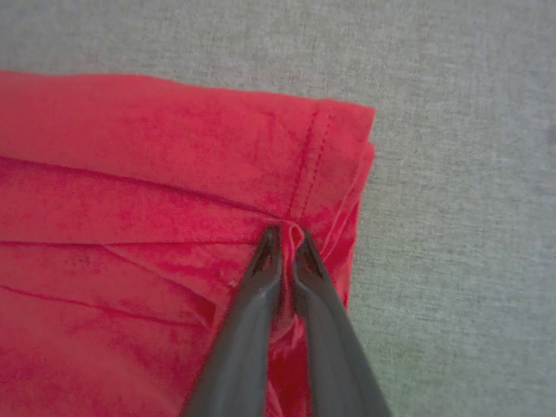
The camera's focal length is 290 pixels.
[request] What's the camera's distance to the stitched hem near (313, 156)? Answer in a sentence.
[reply] Measured from the camera, the stitched hem near (313, 156) is 0.093 m away.
[request] Based on this photo, what's the distance between the stitched hem near (313, 156) and the surface at (392, 171)? Answer in a sentence.
[reply] Going straight from the stitched hem near (313, 156) to the surface at (392, 171) covers 0.030 m.
[request] Calculate the distance from the surface at (286, 50) to the surface at (209, 129). Answer in a sentence.
[reply] The straight-line distance between the surface at (286, 50) and the surface at (209, 129) is 0.044 m.
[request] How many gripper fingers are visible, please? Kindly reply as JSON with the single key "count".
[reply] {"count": 2}
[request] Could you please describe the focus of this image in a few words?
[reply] Slightly soft and blurry
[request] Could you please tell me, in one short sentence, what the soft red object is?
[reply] It is a piece of folded, stitched red fabric.
